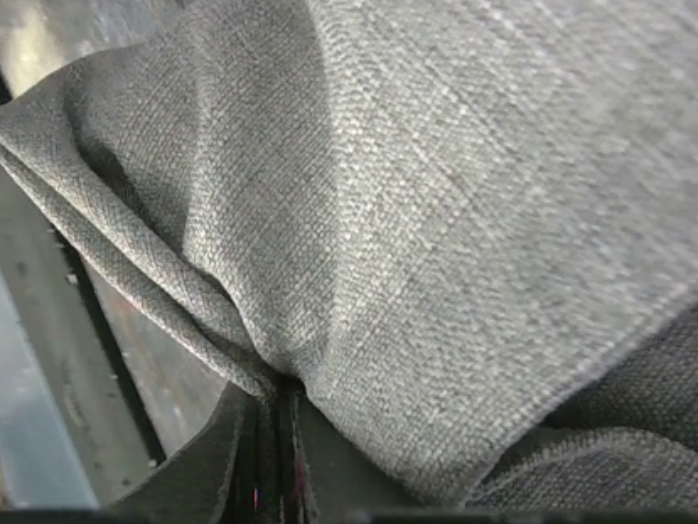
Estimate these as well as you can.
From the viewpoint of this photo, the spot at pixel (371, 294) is 0.105 meters away.
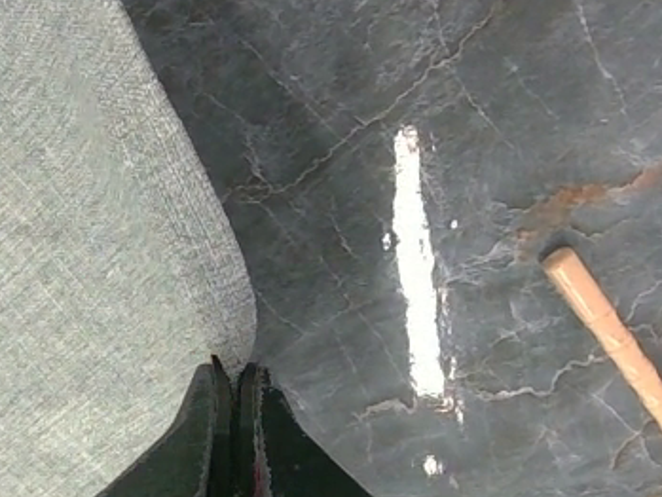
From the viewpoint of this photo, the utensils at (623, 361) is 0.185 meters away.
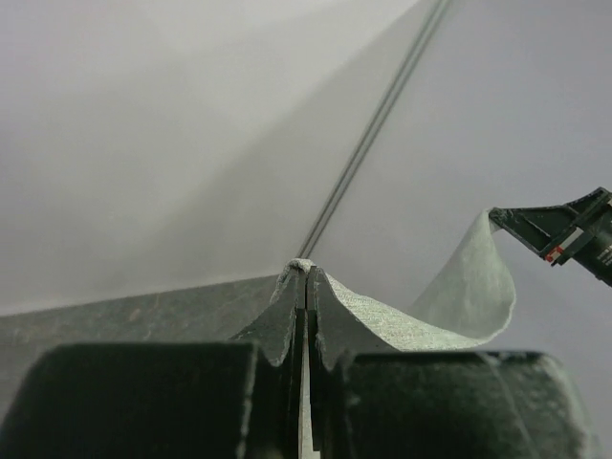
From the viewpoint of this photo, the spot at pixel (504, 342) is 0.817 meters away.
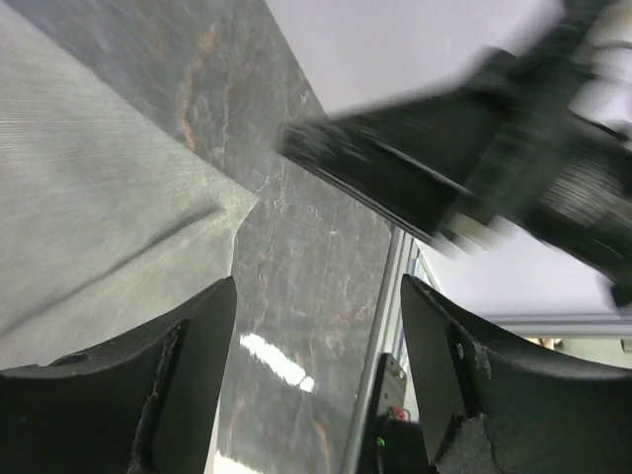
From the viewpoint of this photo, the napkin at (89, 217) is 0.194 meters away.
